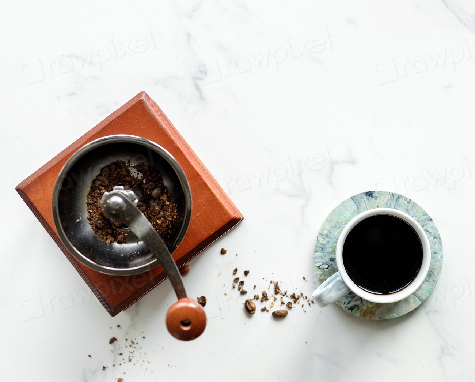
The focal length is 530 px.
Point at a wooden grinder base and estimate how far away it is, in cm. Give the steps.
Location: (198, 179)
Edge pixels: (67, 257), (194, 154)
Apparent size = √((194 - 67)² + (257 - 154)²) = 164 px
Physical size ≈ 13.0 cm
Distance from the camera = focal length · physical size / apparent size = 530 · 13.0 / 164 = 42.0 cm
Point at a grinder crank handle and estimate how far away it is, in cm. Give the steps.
Location: (140, 226)
Edge pixels: (115, 187), (197, 336)
Apparent size = √((197 - 115)² + (336 - 187)²) = 170 px
Physical size ≈ 11.1 cm
Distance from the camera = focal length · physical size / apparent size = 530 · 11.1 / 170 = 34.6 cm
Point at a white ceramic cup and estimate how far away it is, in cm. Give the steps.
Location: (348, 285)
Edge pixels: (315, 300), (424, 232)
Apparent size = √((424 - 315)² + (300 - 232)²) = 128 px
Physical size ≈ 9.5 cm
Distance from the camera = focal length · physical size / apparent size = 530 · 9.5 / 128 = 39.3 cm
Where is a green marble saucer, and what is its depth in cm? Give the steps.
Location: (330, 244)
Edge pixels: (343, 202), (413, 309)
Apparent size = √((413 - 343)² + (309 - 202)²) = 128 px
Physical size ≈ 10.5 cm
Distance from the camera = focal length · physical size / apparent size = 530 · 10.5 / 128 = 43.5 cm
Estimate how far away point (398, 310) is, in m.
0.432
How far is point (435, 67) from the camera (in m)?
0.460
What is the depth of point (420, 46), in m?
0.461
